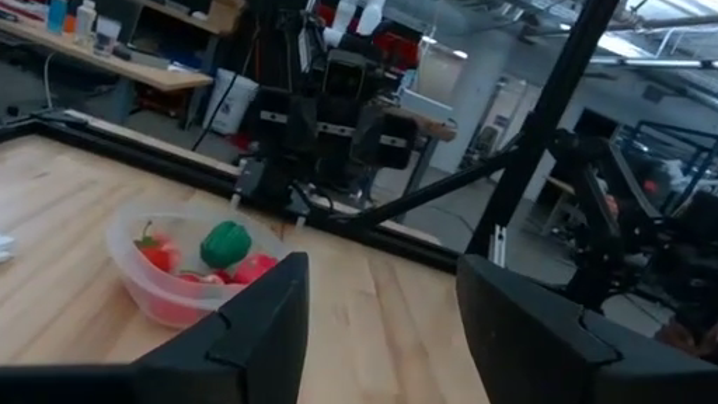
Q1. How far from the camera would you say the point at (x=153, y=197) is?
A1. About 23.7 inches.

Q2. Distance from camera to the point at (x=540, y=333): does it exceed 4 inches? Answer yes or no.
A2. no

Q3. How far does the camera sit from the point at (x=658, y=34)?
A3. Looks like 189.7 inches.

Q4. Which is nearer in depth, the point at (x=68, y=342) or the point at (x=568, y=14)?
A4. Looks like the point at (x=68, y=342).

Q5. Is the point at (x=694, y=96) or the point at (x=345, y=104) the nearer one?
A5. The point at (x=345, y=104).

Q6. Calculate the distance from the point at (x=540, y=333) to the point at (x=345, y=104).
A6. It's about 18.7 inches.

